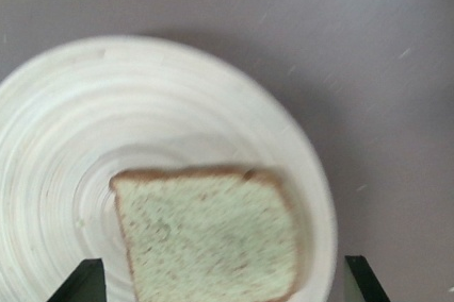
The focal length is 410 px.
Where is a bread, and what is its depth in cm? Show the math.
Location: (208, 237)
Edge pixels: (124, 243), (298, 234)
Size in pixels = sqrt((298 - 124)^2 + (243 - 234)^2) = 174 px
Actual size: about 13.7 cm
Depth = focal length * actual size / size in pixels = 410 * 13.7 / 174 = 32.3 cm
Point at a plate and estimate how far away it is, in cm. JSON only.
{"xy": [58, 157], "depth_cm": 33.4}
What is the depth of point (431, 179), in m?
0.314
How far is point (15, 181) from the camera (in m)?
0.340
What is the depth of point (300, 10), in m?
0.306
